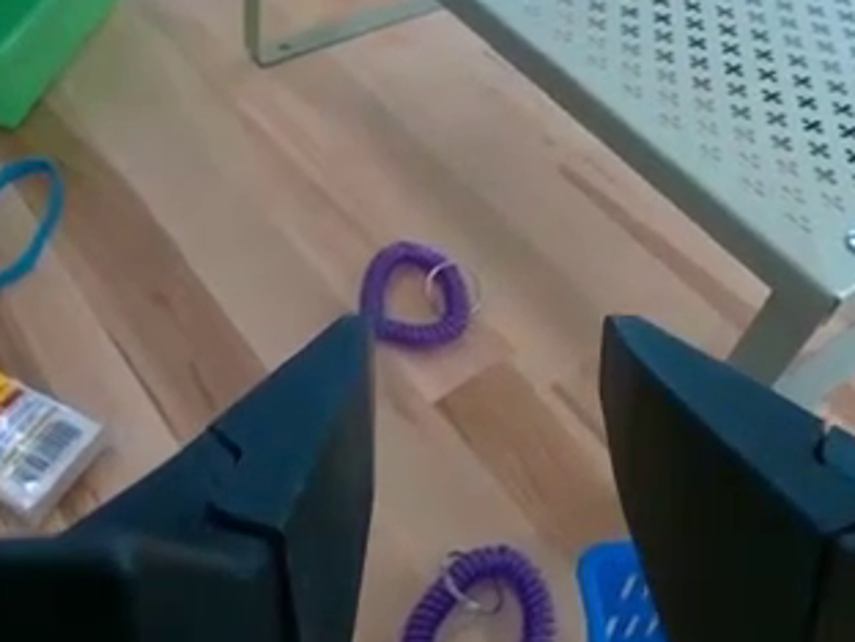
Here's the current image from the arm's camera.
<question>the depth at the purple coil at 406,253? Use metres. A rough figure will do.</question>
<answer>0.39 metres</answer>
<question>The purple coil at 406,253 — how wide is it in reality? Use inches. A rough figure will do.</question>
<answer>2 inches</answer>
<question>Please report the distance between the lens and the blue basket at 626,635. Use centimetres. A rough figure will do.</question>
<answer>24 centimetres</answer>
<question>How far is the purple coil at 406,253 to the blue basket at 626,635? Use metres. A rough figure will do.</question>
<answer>0.19 metres</answer>
